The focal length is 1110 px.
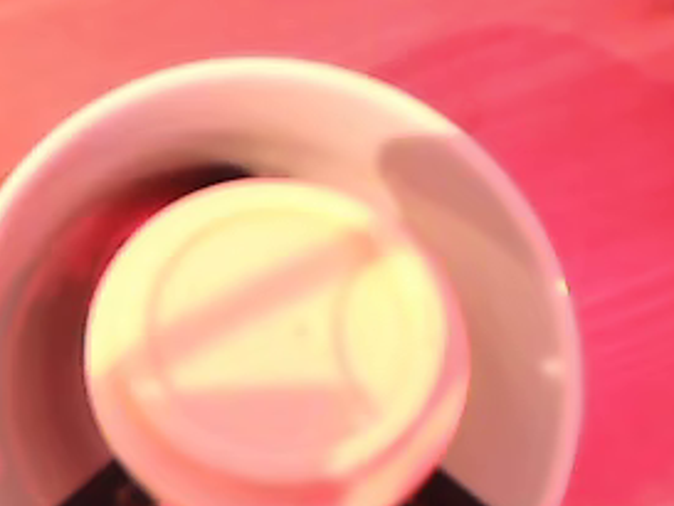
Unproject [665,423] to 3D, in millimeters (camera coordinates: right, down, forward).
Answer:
(66, 34, 235)

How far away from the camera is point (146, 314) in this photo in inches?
3.92

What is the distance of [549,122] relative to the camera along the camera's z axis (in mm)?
237

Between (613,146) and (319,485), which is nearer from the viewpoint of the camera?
(319,485)

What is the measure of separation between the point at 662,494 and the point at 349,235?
0.499 ft

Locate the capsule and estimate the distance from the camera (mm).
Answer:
[272,361], 99 mm

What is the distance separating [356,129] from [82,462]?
7.0 cm

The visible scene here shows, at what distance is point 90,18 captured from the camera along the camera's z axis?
0.732ft

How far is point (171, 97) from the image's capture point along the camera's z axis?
0.477ft

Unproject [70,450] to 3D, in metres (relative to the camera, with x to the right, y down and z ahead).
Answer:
(-0.043, 0.032, 0.175)

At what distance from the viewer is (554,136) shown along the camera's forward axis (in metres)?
0.237

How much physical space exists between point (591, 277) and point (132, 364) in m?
0.154

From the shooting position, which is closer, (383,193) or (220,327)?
(220,327)

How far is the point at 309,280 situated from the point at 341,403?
1.2 cm

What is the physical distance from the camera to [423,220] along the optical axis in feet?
0.552

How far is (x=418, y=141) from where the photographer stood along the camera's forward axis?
154 millimetres

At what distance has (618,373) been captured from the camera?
0.768ft

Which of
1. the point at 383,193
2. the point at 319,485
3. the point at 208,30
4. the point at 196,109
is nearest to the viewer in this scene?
the point at 319,485
